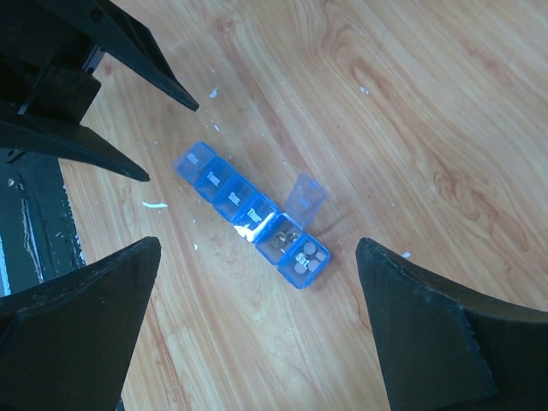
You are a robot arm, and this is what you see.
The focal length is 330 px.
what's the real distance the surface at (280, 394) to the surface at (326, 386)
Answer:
About 4.0 centimeters
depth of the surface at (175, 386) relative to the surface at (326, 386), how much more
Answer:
About 4.5 centimeters
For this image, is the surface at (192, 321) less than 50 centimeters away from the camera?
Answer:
Yes
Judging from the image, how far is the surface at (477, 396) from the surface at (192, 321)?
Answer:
About 28.2 centimeters
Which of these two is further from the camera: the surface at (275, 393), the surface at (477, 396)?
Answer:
The surface at (275, 393)
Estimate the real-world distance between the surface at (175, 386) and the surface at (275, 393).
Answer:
About 9.9 centimeters
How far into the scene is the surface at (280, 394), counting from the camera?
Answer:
About 27.4 centimeters
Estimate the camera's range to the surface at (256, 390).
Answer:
About 28.1 centimeters
